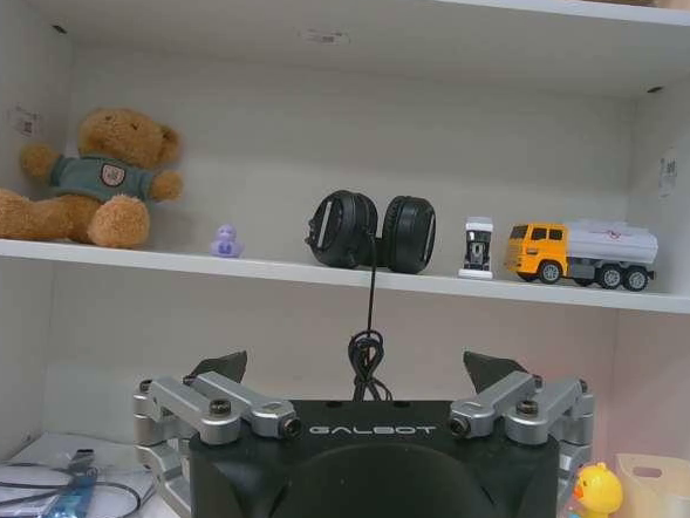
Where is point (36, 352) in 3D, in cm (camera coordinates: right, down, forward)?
(-49.0, 14.8, 71.5)

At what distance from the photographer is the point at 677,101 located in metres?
0.700

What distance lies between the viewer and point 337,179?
766 mm

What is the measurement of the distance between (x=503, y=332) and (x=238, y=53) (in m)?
0.631

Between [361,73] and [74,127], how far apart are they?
48.3 cm

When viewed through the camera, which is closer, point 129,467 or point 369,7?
point 369,7

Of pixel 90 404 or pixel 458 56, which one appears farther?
pixel 90 404

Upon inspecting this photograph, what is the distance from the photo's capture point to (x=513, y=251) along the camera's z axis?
0.674 m

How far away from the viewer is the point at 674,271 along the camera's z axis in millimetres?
675

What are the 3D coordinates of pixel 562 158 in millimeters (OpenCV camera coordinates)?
(371, -171, 787)

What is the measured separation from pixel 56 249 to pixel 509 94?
0.715 metres

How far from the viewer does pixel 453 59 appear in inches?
26.89

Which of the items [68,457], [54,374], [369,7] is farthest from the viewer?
[54,374]

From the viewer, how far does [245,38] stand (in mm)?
669

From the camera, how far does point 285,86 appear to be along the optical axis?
75.7cm

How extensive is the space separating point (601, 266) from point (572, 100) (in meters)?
0.313

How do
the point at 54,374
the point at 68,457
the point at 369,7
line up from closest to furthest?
1. the point at 369,7
2. the point at 68,457
3. the point at 54,374

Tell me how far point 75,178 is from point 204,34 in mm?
279

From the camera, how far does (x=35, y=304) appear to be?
70.4 centimetres

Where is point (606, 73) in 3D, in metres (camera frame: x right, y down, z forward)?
(0.392, -0.279, 0.691)

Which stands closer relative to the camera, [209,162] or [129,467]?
[129,467]

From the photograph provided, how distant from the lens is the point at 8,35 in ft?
1.940

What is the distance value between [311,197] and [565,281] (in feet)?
1.367
